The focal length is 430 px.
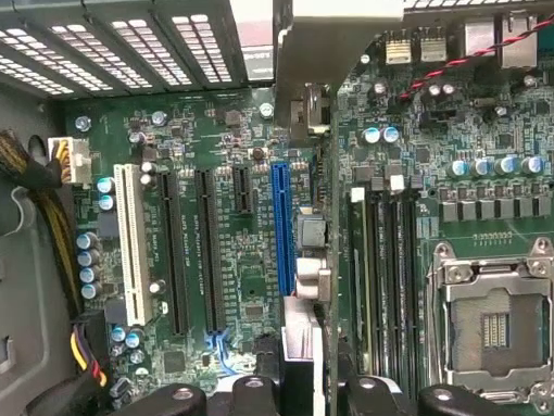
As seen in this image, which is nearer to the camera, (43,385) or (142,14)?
(142,14)

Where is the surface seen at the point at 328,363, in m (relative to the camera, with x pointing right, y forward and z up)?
(0.014, 0.117, -0.043)

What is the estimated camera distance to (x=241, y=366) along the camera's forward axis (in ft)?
0.78

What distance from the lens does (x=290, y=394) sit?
0.11m

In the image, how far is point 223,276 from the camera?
0.777 feet

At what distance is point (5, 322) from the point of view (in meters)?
0.18

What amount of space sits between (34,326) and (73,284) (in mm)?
32

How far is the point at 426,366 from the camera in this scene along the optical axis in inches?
9.35

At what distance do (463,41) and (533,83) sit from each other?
4.6 cm

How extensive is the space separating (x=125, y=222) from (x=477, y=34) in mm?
197

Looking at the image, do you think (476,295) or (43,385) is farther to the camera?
(476,295)

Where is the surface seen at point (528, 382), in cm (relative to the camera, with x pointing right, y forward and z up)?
(14.3, 23.7, -10.0)

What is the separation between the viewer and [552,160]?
9.18 inches

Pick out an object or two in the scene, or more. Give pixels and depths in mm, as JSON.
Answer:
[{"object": "gpu", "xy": [328, 287], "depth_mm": 125}]

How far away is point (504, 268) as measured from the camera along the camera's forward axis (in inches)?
9.20

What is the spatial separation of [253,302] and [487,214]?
136mm

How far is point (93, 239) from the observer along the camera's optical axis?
233 millimetres

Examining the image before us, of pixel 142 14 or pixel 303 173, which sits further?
pixel 303 173
